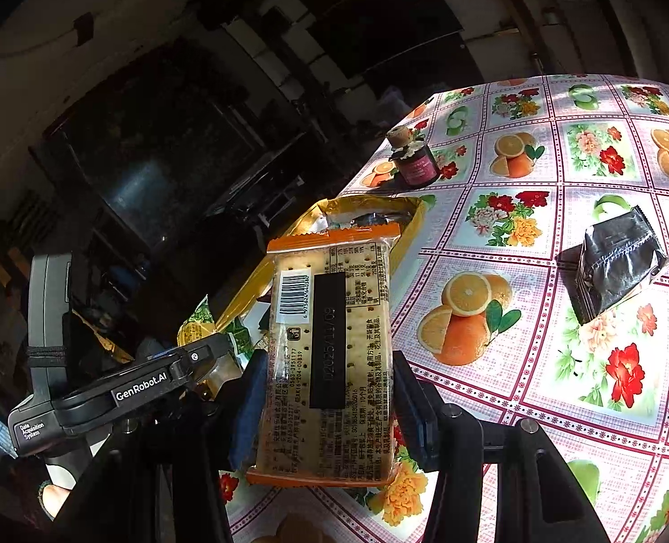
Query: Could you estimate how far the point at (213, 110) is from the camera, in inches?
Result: Close to 108.2 inches.
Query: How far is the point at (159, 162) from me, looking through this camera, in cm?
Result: 241.8 centimetres from the camera.
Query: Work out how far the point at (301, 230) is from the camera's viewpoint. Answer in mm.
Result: It's about 403 millimetres away.
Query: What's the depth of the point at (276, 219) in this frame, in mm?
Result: Somewhere near 1683 millimetres.
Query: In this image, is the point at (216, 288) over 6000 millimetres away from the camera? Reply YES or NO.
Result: NO
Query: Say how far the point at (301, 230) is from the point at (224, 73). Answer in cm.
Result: About 356.8 centimetres, straight-line.
